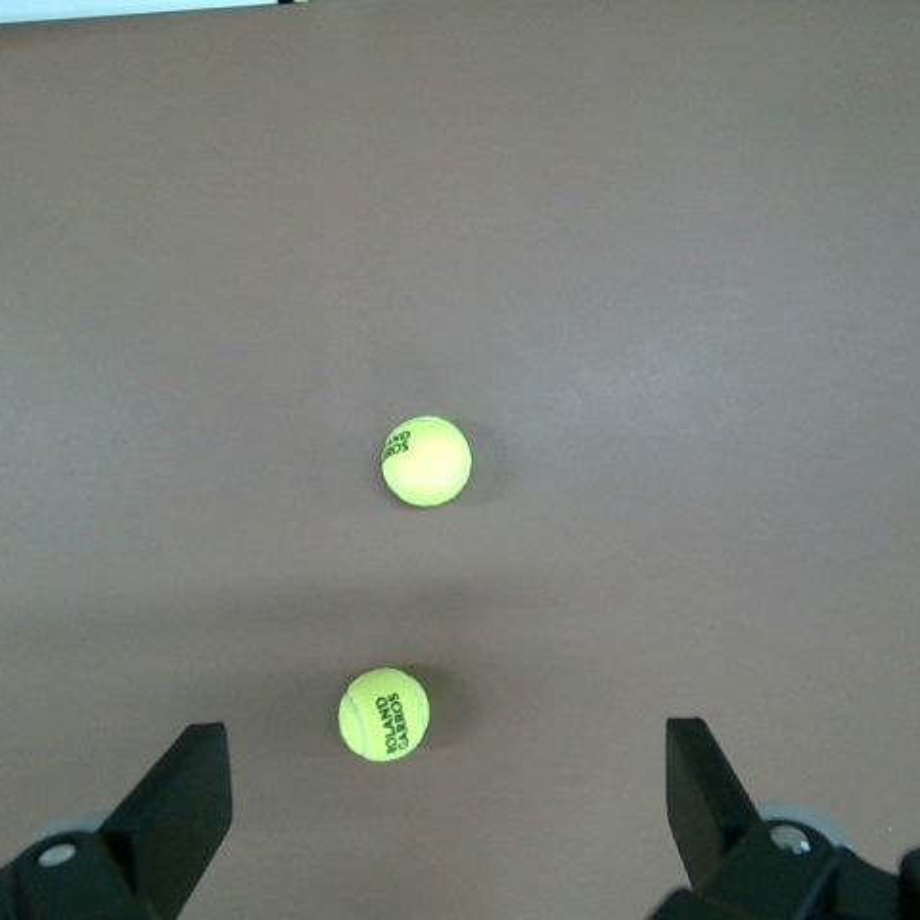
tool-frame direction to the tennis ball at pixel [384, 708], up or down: down
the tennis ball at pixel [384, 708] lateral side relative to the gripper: left
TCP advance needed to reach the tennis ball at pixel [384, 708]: 0.36 m
